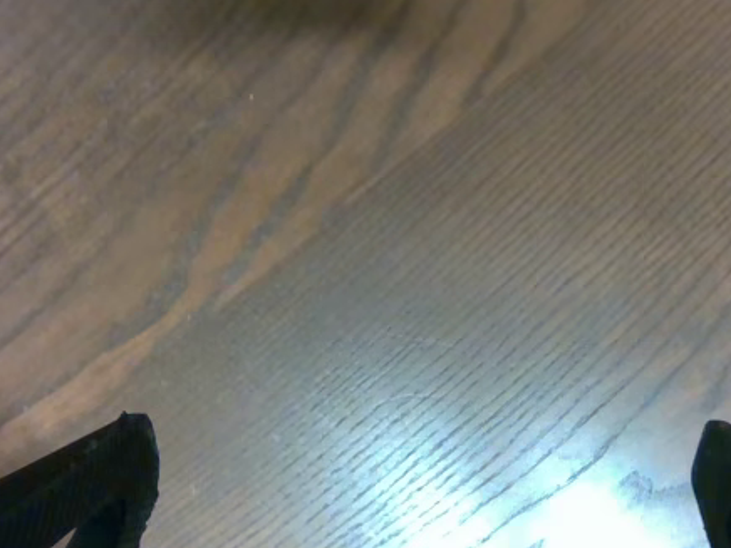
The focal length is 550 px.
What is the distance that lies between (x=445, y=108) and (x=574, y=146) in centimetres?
5.9

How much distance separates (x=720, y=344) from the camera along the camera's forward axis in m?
0.235

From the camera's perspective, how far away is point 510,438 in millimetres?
250

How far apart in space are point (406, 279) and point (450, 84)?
0.283 feet

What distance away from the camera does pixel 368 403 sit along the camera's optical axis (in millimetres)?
252

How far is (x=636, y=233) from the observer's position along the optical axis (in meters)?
0.230

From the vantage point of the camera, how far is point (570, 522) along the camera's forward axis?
0.254 meters

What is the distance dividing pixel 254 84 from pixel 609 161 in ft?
0.514

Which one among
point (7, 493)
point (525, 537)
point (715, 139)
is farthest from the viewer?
point (525, 537)

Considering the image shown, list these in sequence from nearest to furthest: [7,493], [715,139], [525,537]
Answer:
[7,493] < [715,139] < [525,537]

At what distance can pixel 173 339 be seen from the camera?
25.5 centimetres

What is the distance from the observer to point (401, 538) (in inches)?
10.29

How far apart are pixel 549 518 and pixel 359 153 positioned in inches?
7.60

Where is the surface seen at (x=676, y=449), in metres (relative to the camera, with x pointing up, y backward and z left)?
(-0.084, -0.244, -0.148)

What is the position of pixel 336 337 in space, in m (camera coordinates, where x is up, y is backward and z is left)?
(-0.029, -0.249, 0.012)

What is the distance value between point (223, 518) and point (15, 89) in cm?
21.1

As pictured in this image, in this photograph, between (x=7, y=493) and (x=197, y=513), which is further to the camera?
(x=197, y=513)

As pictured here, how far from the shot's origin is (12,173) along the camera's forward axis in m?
0.249

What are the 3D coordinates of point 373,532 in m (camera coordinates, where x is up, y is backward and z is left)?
(-0.123, -0.262, -0.004)

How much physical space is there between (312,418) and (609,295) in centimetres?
14.7

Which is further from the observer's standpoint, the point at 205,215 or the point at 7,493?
the point at 205,215

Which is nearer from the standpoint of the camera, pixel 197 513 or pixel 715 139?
pixel 715 139

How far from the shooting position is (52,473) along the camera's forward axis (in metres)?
0.076
